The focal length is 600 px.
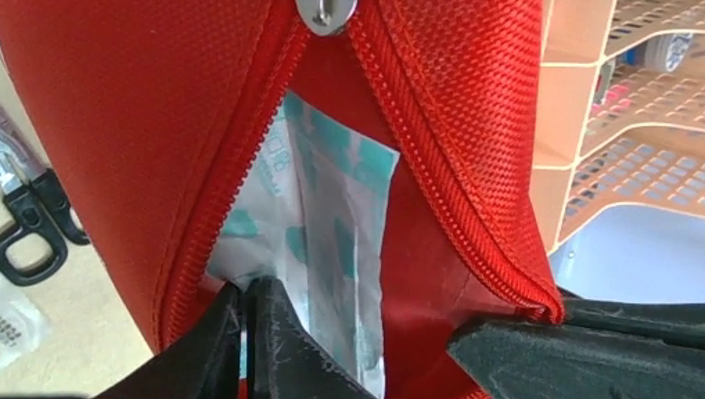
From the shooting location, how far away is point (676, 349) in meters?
0.135

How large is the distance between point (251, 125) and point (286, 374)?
0.043 meters

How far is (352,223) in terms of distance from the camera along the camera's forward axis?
0.475 feet

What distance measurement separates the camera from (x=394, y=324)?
0.527ft

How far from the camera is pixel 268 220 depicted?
0.486 ft

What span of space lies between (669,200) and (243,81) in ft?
1.889

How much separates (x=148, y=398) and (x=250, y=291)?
0.065m

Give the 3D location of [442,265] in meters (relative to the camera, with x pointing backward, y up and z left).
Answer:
(-0.136, -0.015, -0.019)

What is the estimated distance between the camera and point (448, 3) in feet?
0.316

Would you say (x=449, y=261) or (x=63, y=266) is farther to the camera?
(x=63, y=266)

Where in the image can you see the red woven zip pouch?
(108, 61)

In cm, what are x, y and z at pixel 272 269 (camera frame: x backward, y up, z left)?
(-15.0, -1.8, 2.1)

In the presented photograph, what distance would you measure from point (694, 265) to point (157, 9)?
777 millimetres

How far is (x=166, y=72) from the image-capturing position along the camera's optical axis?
4.31 inches

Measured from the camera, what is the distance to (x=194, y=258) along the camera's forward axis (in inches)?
4.84

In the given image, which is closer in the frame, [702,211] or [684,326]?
[684,326]

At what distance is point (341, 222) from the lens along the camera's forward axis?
14.7 cm

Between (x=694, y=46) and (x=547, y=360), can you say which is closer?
(x=547, y=360)
